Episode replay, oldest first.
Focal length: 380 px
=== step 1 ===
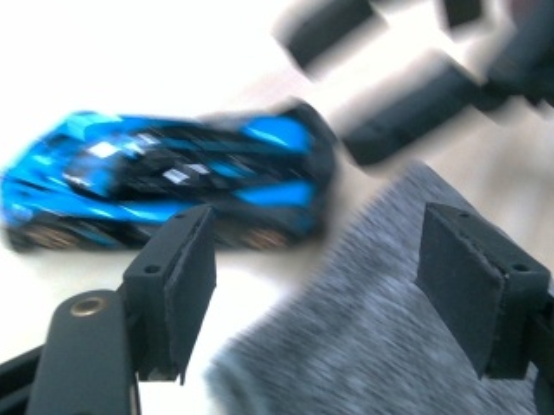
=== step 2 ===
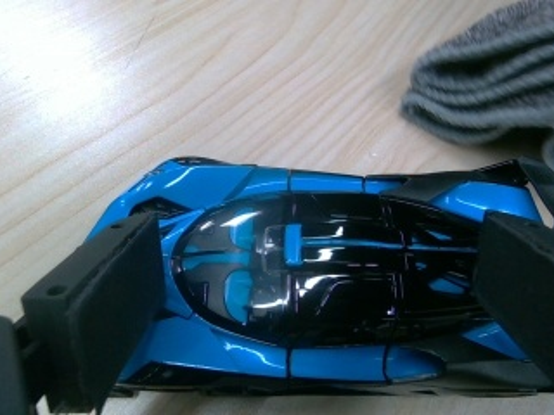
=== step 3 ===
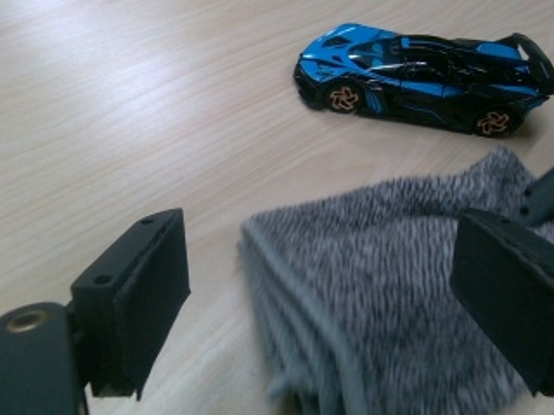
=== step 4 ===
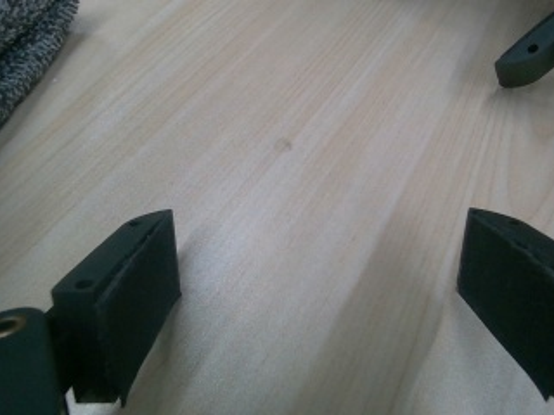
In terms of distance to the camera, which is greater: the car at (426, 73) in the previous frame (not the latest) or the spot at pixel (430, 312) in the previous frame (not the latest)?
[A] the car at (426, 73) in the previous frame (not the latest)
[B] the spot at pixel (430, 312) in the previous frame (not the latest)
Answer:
A
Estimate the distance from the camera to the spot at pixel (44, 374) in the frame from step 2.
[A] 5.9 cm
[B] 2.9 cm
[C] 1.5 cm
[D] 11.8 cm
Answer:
A
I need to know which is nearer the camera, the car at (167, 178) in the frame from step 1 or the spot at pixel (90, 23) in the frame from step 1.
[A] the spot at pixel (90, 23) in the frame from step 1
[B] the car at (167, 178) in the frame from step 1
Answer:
B
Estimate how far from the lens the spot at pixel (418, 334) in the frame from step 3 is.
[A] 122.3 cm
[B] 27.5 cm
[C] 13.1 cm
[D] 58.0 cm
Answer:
C
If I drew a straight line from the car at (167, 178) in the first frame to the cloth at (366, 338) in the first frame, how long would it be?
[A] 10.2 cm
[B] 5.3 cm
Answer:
A
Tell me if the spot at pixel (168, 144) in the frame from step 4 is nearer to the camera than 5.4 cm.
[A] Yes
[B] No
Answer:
B
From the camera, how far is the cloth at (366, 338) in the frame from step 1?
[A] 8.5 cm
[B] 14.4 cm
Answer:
B
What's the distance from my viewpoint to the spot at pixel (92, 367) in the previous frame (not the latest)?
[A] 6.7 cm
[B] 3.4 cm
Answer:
A
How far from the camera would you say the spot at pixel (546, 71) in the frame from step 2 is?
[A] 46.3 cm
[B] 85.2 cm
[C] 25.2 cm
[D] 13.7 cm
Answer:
D
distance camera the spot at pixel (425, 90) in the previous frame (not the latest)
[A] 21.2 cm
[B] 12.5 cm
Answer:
A
